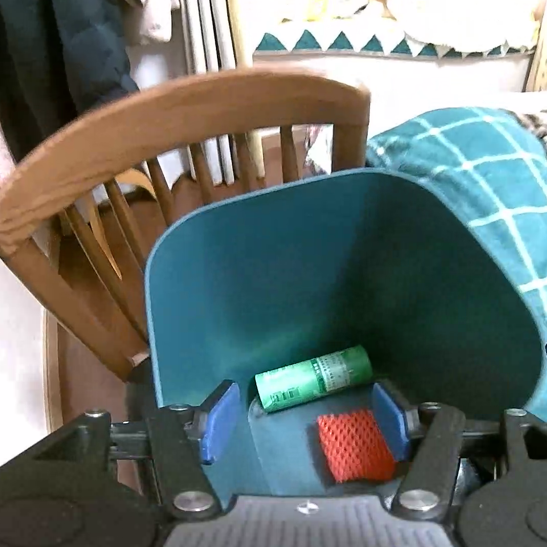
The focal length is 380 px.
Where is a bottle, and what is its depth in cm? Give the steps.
Pixel: (298, 384)
Edge pixels: (259, 394), (370, 363)
Size in pixels = √((370 − 259)² + (394 − 363)²) = 115 px
Real size ≈ 13.8 cm
Distance = focal length × real size / size in pixels = 380 × 13.8 / 115 = 45.6 cm
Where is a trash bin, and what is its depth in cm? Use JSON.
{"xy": [283, 275], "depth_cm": 35.7}
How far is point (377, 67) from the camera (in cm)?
137.4
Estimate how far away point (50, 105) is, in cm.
55.3
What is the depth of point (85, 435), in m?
0.080
